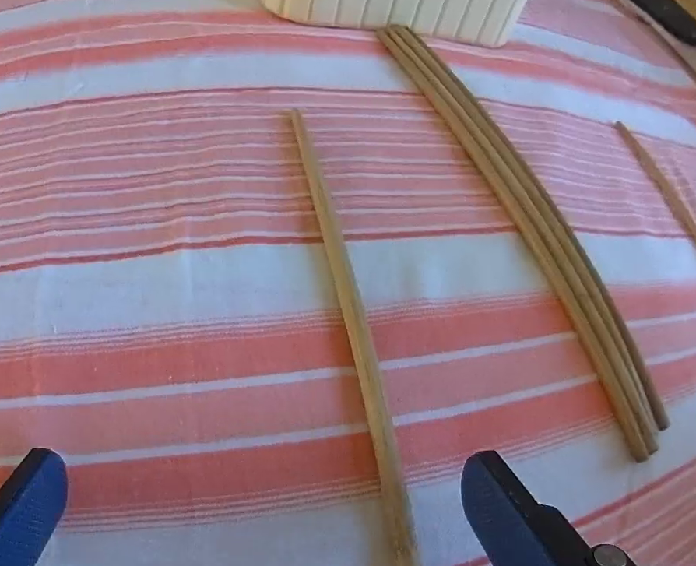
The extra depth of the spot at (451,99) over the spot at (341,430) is 3 inches.
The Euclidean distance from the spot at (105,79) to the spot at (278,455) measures 7 inches.
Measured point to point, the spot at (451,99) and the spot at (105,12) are 7 inches apart.
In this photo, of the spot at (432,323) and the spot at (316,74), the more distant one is the spot at (316,74).
